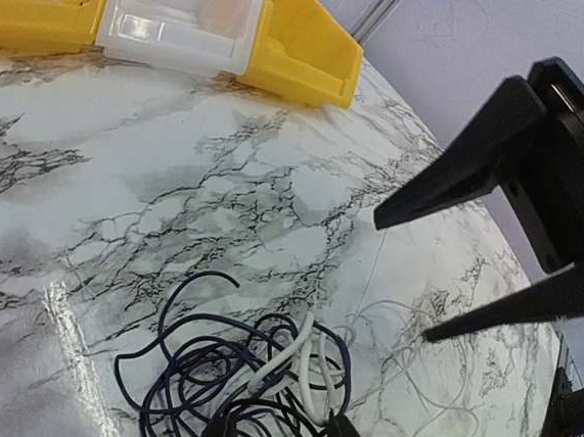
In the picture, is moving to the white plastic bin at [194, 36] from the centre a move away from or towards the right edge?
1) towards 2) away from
2) away from

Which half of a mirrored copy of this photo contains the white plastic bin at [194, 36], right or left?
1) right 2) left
1) right

